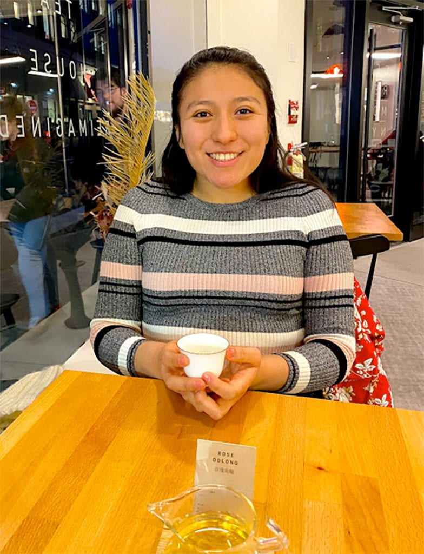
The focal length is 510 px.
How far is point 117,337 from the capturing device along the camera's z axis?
1.15 meters

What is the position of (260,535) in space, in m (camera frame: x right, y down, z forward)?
(0.06, 0.30, 0.58)

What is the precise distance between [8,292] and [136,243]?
124 centimetres

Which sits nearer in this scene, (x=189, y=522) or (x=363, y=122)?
(x=189, y=522)

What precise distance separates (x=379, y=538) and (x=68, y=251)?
236 centimetres

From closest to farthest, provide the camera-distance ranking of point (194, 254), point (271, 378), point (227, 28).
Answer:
point (271, 378) → point (194, 254) → point (227, 28)

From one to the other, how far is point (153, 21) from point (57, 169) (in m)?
1.42

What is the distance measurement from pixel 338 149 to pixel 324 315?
4387 millimetres

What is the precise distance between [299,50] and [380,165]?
194 centimetres

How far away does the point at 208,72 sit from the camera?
122cm

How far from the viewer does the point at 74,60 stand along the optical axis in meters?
2.49

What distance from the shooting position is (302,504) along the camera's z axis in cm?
67

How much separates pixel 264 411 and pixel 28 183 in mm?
1749

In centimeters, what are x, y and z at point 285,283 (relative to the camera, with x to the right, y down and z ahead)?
(17, 1, 117)

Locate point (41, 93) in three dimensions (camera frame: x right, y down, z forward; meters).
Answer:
(-0.75, -0.80, 2.22)

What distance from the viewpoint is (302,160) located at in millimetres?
2975

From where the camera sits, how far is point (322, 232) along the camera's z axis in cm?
119

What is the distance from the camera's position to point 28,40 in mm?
2090

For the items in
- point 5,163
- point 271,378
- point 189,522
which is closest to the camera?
point 189,522

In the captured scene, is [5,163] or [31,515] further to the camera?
[5,163]

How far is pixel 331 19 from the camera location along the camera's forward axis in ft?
15.4

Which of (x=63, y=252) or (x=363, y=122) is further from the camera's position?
(x=363, y=122)

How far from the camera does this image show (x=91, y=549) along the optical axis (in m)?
0.60
